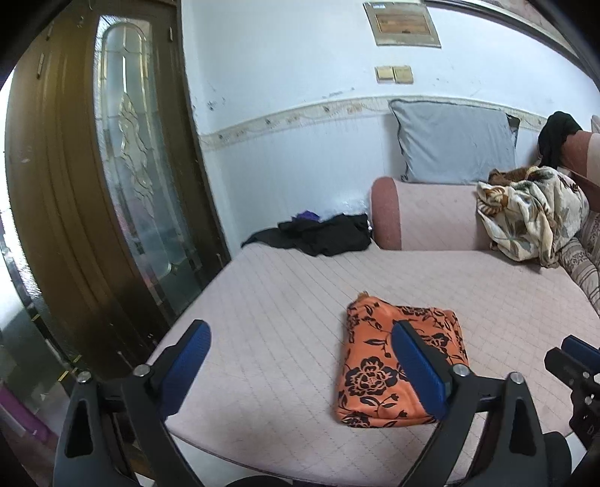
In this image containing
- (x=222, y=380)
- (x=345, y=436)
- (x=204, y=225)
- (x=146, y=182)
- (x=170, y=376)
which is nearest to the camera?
(x=170, y=376)

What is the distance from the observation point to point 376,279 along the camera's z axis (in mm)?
627

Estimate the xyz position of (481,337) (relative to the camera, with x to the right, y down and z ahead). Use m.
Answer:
(0.387, 0.171, 0.352)

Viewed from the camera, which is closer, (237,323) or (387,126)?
(237,323)

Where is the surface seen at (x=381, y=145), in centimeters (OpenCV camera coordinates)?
(36.6, -49.7, 89.1)

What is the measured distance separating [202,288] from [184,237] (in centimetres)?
28.0

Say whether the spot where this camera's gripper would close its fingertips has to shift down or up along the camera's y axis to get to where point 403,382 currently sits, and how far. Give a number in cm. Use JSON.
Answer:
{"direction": "down", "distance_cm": 14.9}

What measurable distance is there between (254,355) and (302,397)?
5.89 inches

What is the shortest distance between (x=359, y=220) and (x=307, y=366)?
555 mm

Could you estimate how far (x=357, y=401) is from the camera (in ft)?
0.893

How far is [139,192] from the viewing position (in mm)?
745

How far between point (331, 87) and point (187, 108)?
726 millimetres

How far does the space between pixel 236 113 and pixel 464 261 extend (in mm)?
1201

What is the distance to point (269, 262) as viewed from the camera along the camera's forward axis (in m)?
0.801

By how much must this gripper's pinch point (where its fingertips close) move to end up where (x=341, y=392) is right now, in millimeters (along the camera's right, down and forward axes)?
(64, 172, 172)

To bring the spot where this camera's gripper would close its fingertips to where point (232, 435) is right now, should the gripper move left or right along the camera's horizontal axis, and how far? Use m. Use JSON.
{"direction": "left", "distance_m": 0.112}

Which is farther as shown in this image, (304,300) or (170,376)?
(304,300)

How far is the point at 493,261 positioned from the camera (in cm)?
56.8

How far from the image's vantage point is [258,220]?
1.265 m

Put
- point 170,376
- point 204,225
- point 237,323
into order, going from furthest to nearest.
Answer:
point 204,225
point 237,323
point 170,376

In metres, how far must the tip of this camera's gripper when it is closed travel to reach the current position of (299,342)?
0.369

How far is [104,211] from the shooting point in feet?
1.921

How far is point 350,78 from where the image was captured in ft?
2.536

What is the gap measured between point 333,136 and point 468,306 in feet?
2.852

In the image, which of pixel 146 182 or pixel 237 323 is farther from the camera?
pixel 146 182

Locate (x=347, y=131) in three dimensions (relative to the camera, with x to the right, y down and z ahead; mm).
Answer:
(216, -565, 906)

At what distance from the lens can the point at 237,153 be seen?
1.097 metres
